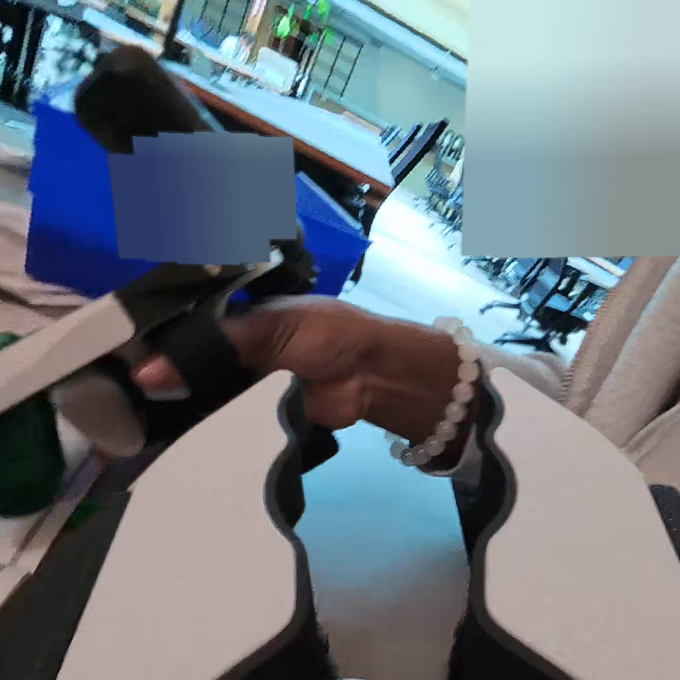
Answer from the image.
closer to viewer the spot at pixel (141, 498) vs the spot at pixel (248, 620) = the spot at pixel (248, 620)
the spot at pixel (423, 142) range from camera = 2265 millimeters
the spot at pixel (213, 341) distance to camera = 230 millimeters
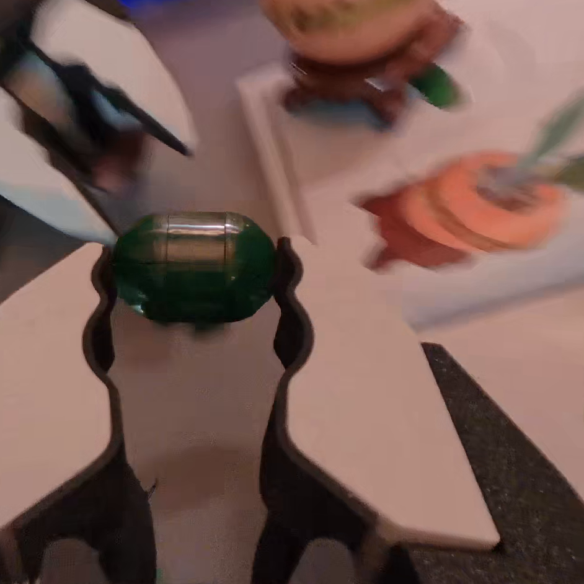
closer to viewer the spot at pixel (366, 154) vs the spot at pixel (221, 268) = the spot at pixel (221, 268)
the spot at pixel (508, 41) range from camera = 266 millimeters
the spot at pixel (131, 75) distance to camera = 170 millimeters
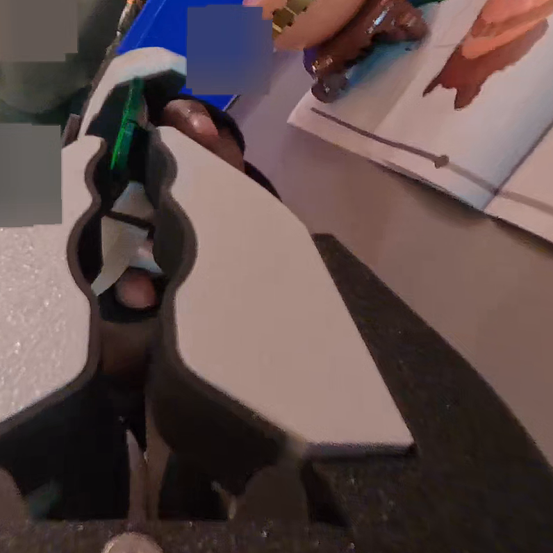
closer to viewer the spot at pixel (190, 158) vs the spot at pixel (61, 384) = the spot at pixel (61, 384)
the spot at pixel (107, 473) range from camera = 240 millimeters
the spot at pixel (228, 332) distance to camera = 80 millimeters
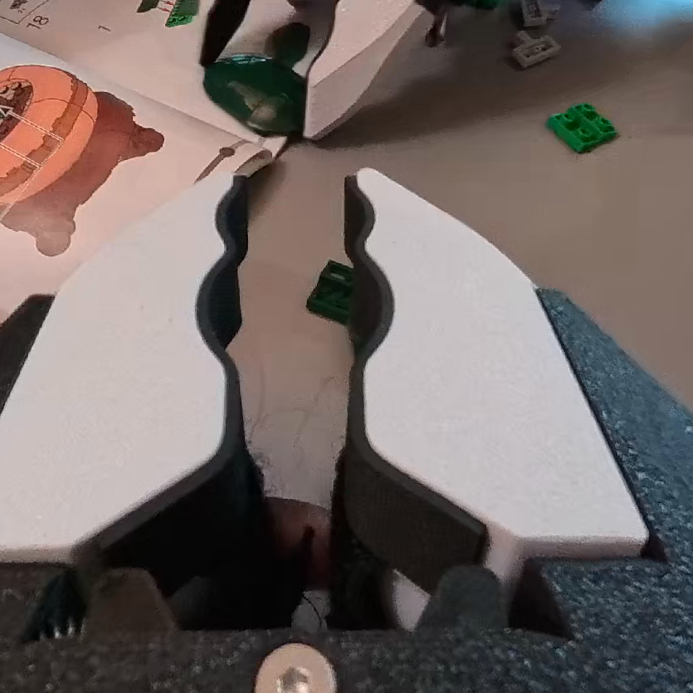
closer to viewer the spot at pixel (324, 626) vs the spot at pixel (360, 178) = the spot at pixel (360, 178)
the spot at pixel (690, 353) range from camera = 190 millimeters
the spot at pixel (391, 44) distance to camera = 188 millimeters
